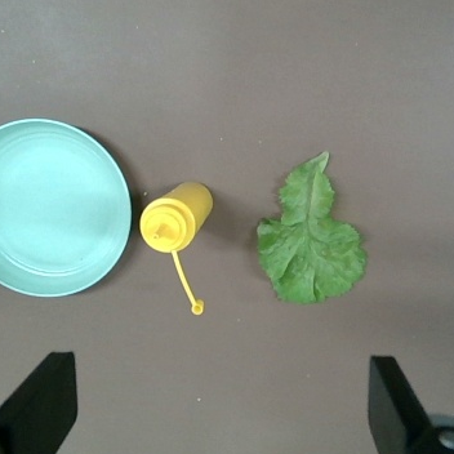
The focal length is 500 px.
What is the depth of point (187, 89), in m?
0.547
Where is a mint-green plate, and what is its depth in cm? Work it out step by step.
Position in the image: (40, 190)
Edges: (41, 119), (41, 296)
Size in the image = 296 - 119 = 177 px
Real size ~ 19.8 cm
Depth = focal length * real size / size in the image = 500 * 19.8 / 177 = 55.9 cm
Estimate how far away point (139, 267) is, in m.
0.575
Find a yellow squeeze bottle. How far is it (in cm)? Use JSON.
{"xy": [172, 221], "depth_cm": 41.2}
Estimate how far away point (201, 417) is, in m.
0.600
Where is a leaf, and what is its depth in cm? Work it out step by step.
Position in the image: (312, 254)
Edges: (285, 185), (328, 297)
Size in the image = sqrt((328 - 285)**2 + (297 - 185)**2) = 120 px
Real size ~ 13.8 cm
Depth = focal length * real size / size in the image = 500 * 13.8 / 120 = 57.5 cm
